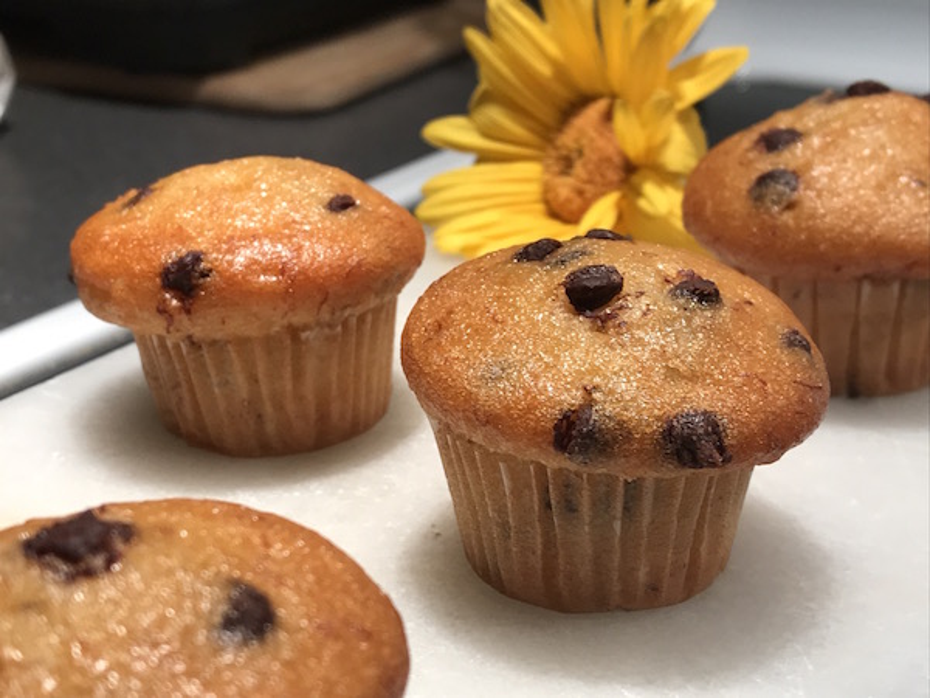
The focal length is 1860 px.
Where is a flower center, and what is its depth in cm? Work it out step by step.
Pixel: (583, 163)
Edges: (561, 219), (606, 98)
Size in pixels = sqrt((606 - 561)**2 + (219 - 98)**2) = 129 px
Actual size ~ 2.8 cm
Distance from the camera = focal length * actual size / size in pixels = 1860 * 2.8 / 129 = 40.4 cm
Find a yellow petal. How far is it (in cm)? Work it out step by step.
Pixel: (495, 231)
Edges: (433, 238), (569, 227)
Size in pixels = sqrt((569 - 433)**2 + (238 - 227)**2) = 136 px
Actual size ~ 3.0 cm
Distance from the camera = focal length * actual size / size in pixels = 1860 * 3.0 / 136 = 41.0 cm
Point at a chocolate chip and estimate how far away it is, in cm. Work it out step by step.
Pixel: (79, 545)
Edges: (24, 552), (132, 537)
Size in pixels = sqrt((132 - 24)**2 + (552 - 537)**2) = 109 px
Actual size ~ 1.5 cm
Distance from the camera = focal length * actual size / size in pixels = 1860 * 1.5 / 109 = 25.6 cm
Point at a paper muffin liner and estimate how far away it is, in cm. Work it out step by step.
Pixel: (588, 528)
Edges: (454, 509), (730, 546)
Size in pixels = sqrt((730 - 454)**2 + (546 - 509)**2) = 278 px
Actual size ~ 4.6 cm
Distance from the camera = focal length * actual size / size in pixels = 1860 * 4.6 / 278 = 30.8 cm
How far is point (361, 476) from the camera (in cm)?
34.0
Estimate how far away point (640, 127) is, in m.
0.394
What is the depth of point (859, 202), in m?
0.353
